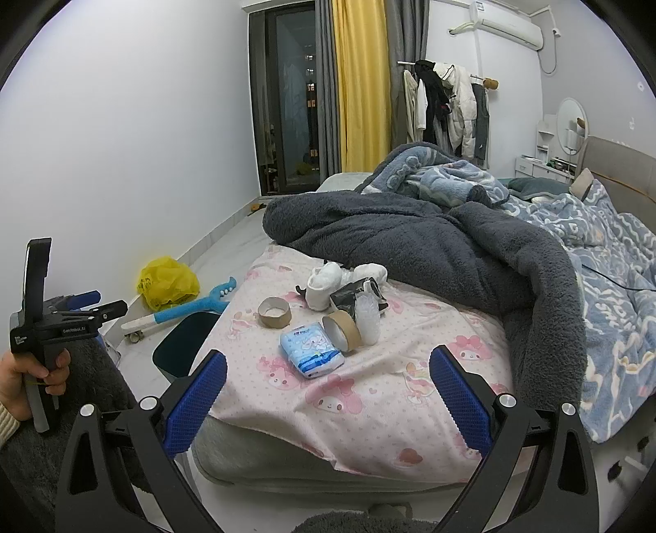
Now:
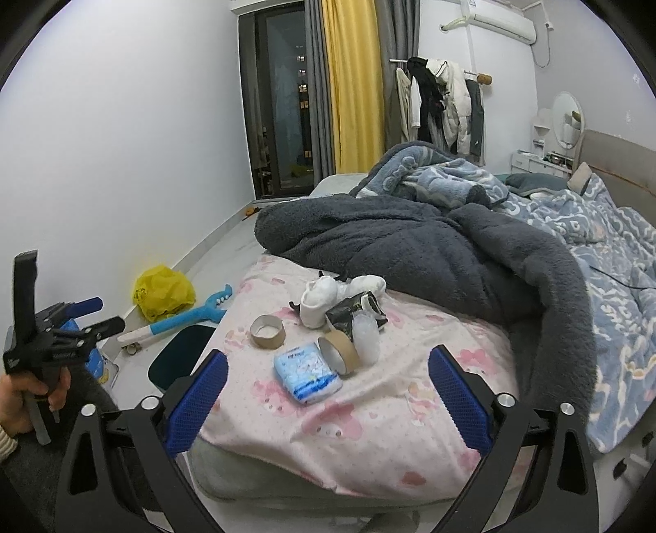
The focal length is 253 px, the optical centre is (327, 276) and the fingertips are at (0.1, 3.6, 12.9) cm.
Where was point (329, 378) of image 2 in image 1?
[332, 354]
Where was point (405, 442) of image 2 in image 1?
[403, 419]
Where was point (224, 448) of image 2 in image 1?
[228, 422]
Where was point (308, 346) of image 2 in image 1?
[312, 325]
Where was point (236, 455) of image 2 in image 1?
[240, 429]
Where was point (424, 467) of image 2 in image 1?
[420, 445]
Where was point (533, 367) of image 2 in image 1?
[525, 351]
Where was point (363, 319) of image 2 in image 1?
[365, 300]
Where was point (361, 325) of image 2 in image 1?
[363, 306]
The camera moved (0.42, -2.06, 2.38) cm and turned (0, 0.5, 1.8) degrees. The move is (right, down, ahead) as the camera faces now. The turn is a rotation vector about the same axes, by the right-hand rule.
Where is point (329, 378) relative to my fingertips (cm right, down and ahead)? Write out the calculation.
Match in image 1: (332, 354)
Lens distortion: too large to triangulate
Depth by eye ≈ 25.7 cm
Right of the camera ≈ 0.3 cm
Down from the camera ≈ 11.0 cm
Offset = (right, down, depth) - fingertips = (0.3, 11.0, 25.7) - (0.1, 3.6, 12.9) = (0.2, 7.4, 12.8) cm
If I closed now, would that point be between the fingertips? no
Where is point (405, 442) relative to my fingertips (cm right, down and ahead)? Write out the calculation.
Match in image 1: (403, 419)
Lens distortion: too large to triangulate
Depth by eye ≈ 21.3 cm
Right of the camera ≈ 8.2 cm
Down from the camera ≈ 17.3 cm
Offset = (right, down, depth) - fingertips = (8.2, 17.3, 21.3) - (0.1, 3.6, 12.9) = (8.1, 13.7, 8.4) cm
If I closed now, would that point be between the fingertips? no
